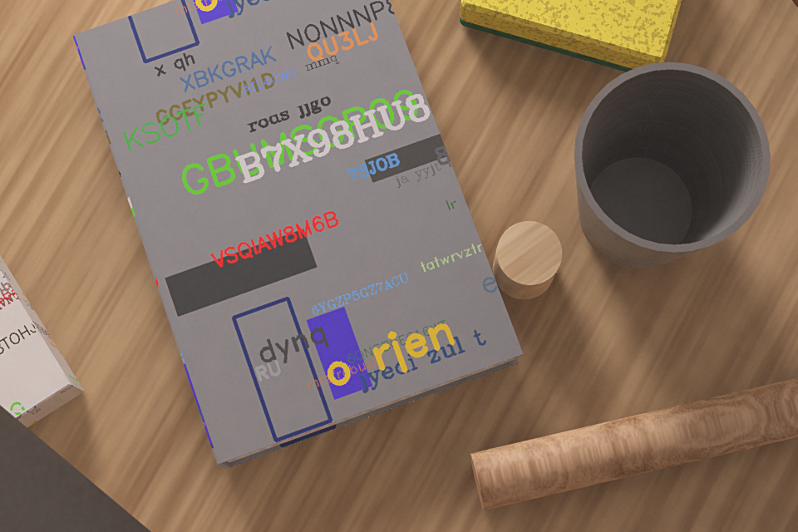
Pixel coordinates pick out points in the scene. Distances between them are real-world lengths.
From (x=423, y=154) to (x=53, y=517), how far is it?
12.79 inches

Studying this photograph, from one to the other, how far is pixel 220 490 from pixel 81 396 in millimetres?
75

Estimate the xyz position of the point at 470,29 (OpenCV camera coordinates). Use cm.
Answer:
(3.3, -11.0, 74.0)

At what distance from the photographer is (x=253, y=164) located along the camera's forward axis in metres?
0.70

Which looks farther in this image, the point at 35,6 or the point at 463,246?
the point at 35,6

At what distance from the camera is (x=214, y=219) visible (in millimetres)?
693

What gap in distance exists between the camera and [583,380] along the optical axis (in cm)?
71.0

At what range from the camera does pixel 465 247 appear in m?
0.69

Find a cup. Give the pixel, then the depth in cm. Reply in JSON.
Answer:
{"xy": [667, 164], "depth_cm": 72.1}

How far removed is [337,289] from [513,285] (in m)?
0.08

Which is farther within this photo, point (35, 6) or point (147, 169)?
point (35, 6)

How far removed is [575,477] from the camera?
680mm

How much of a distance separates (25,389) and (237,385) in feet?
0.30

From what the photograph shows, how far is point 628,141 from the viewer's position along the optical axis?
704 mm

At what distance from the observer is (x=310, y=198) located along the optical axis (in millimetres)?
694

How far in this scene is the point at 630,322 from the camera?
71.5 centimetres

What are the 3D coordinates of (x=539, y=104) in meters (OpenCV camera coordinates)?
(0.064, -0.074, 0.734)
